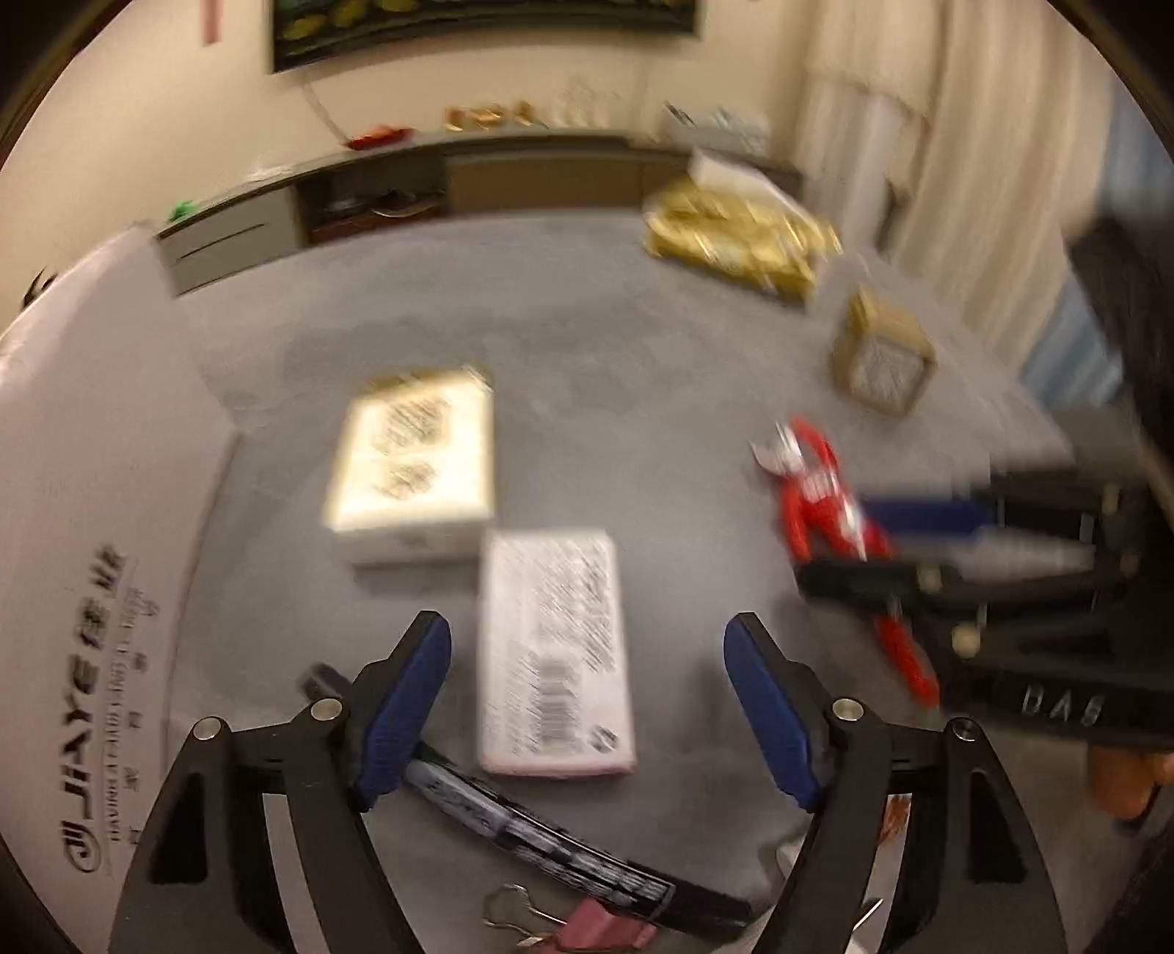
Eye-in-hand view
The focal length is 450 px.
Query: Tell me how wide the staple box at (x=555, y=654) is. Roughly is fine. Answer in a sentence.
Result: To fit around the staple box at (x=555, y=654), the fingers should spread 4 centimeters.
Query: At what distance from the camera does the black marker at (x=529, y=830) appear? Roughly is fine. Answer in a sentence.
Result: Along the camera's viewing axis, the black marker at (x=529, y=830) is 8 centimeters out.
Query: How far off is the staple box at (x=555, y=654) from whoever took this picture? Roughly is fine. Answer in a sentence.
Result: Seen from the camera, the staple box at (x=555, y=654) lies at a depth of 11 centimeters.
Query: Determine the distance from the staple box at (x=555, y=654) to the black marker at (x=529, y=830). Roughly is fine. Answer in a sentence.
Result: The vector from the staple box at (x=555, y=654) to the black marker at (x=529, y=830) has a length of 5 centimeters.
